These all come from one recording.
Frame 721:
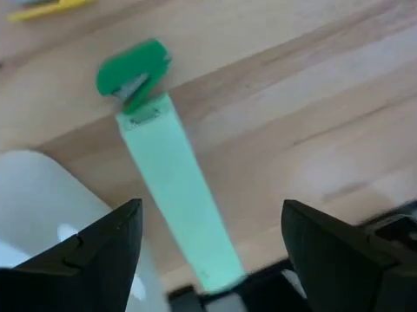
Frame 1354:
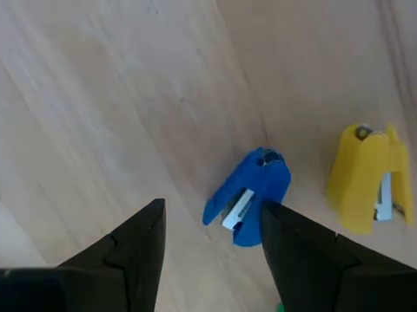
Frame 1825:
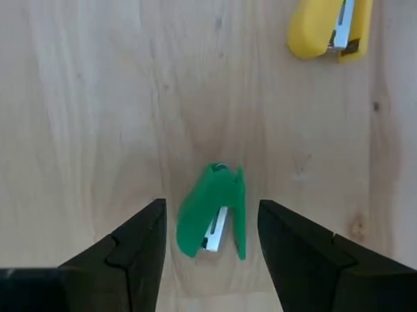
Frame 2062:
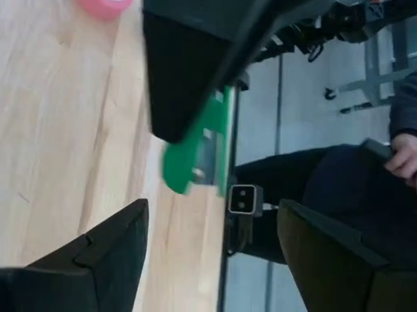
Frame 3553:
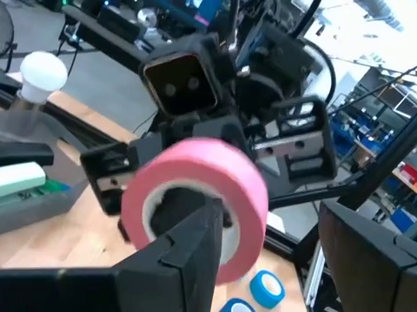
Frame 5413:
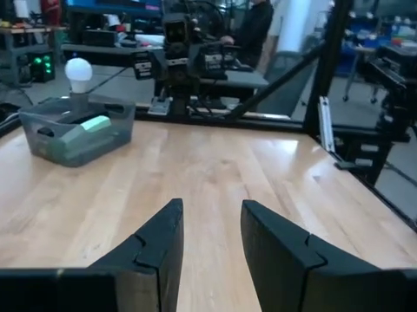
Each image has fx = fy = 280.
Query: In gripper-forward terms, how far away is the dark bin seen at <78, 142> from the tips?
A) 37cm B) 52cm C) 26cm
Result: A) 37cm
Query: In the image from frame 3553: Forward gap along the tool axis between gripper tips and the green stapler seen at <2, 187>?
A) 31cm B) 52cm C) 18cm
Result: C) 18cm
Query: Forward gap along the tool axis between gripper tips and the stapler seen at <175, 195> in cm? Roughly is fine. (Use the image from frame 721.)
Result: 3cm
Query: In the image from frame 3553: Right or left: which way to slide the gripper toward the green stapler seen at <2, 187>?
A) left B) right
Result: A) left
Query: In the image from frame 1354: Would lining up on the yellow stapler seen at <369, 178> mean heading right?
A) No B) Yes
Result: B) Yes
